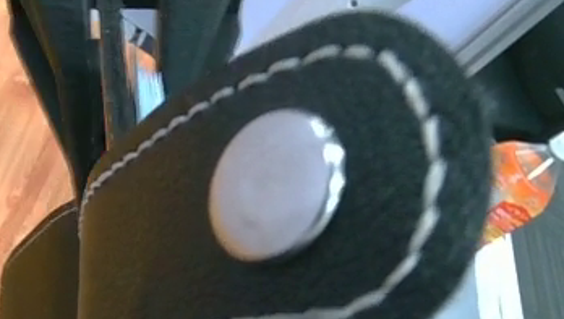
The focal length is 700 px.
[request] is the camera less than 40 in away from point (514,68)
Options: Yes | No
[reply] No
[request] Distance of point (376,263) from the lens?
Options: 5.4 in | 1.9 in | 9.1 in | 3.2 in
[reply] 1.9 in
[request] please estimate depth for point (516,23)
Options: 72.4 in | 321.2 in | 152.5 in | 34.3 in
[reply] 34.3 in
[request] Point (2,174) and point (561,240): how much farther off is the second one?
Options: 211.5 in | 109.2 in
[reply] 109.2 in
